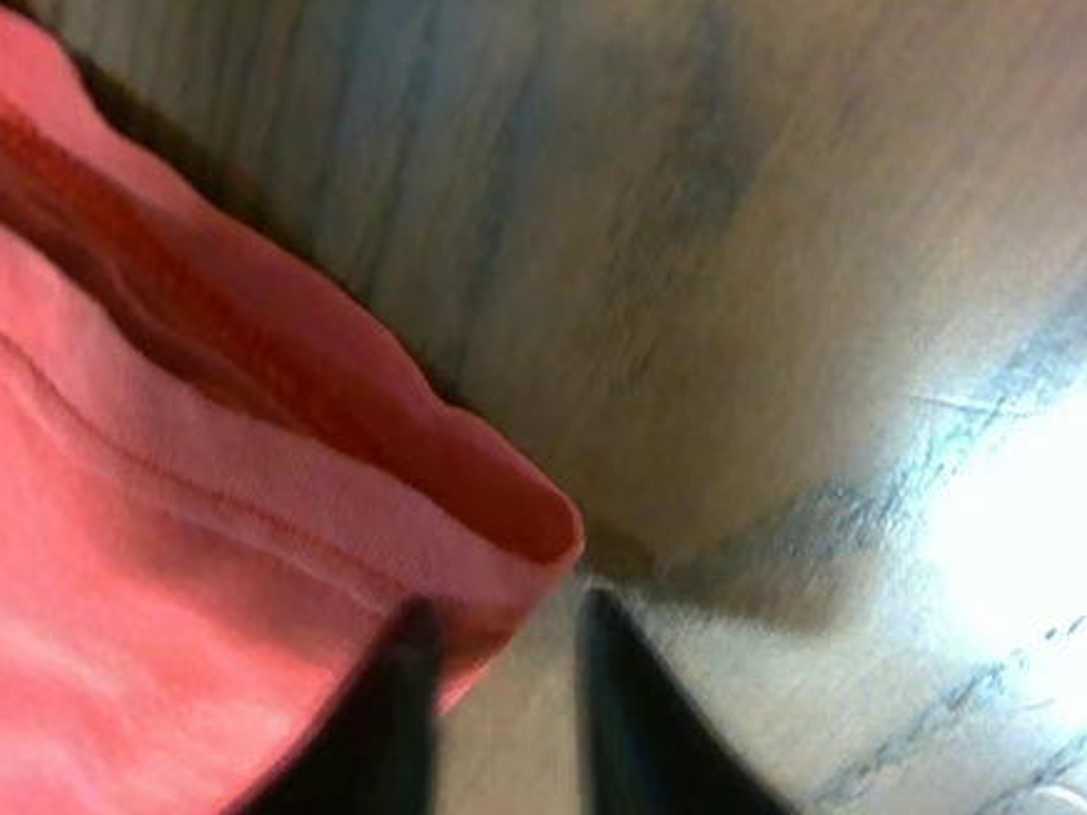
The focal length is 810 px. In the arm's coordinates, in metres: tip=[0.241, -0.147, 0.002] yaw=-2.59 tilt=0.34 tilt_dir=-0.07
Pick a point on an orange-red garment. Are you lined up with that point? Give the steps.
Orange-red garment: at (103, 477)
Where the gripper would land: (512, 638)
Gap right in the image ≈ -0.051 m
Gap up in the image ≈ 0.018 m
Image right, in the arm's axes = (cos(yaw), sin(yaw)) = (cos(-2.59), sin(-2.59)) = (-0.852, -0.524)
Image up, in the arm's axes = (-sin(yaw), cos(yaw)) = (0.524, -0.852)
Move = gap right × image right + gap up × image up = -0.051 × (-0.852, -0.524) + 0.018 × (0.524, -0.852) = (0.053, 0.011) m
Goal = tip + move = (0.241, -0.147) + (0.053, 0.011) = (0.294, -0.136) m
Length of the move = √(0.053² + 0.011²) = 0.054 m
Lined up (within 0.02 m)? 0.054 ≥ 0.02, so no
